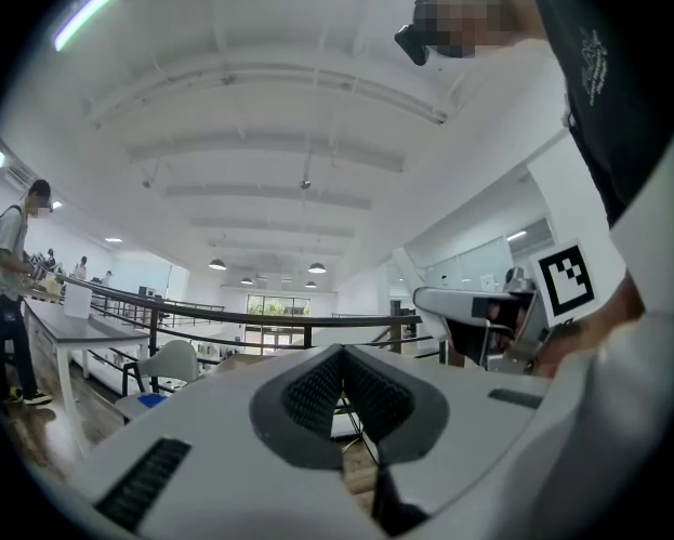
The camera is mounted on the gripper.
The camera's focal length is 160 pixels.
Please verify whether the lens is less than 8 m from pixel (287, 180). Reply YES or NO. YES.
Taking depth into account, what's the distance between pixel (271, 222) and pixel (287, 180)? About 1.92 m.
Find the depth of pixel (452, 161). About 1.68 m.
